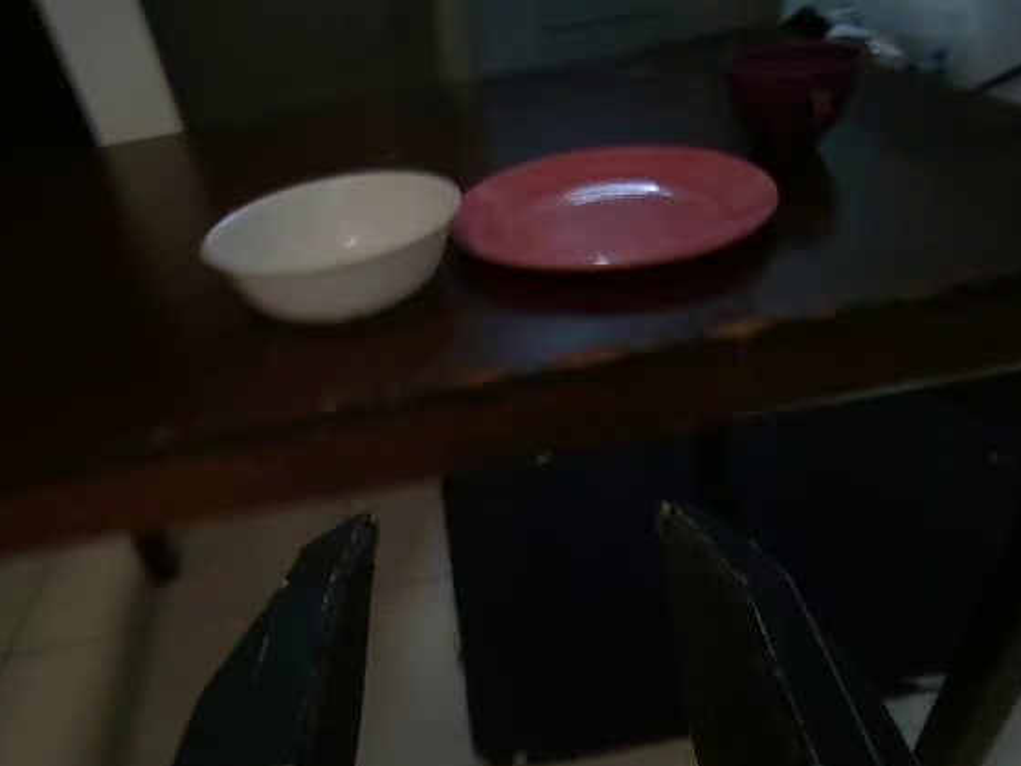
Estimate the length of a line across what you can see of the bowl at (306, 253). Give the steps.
True size ≈ 12.2 cm
Endpoints: (214, 269), (448, 230)
Apparent size = sqrt((448 - 214)^2 + (269 - 230)^2) = 237 px
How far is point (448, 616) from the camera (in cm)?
103.3
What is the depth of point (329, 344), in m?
0.394
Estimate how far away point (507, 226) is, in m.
0.459
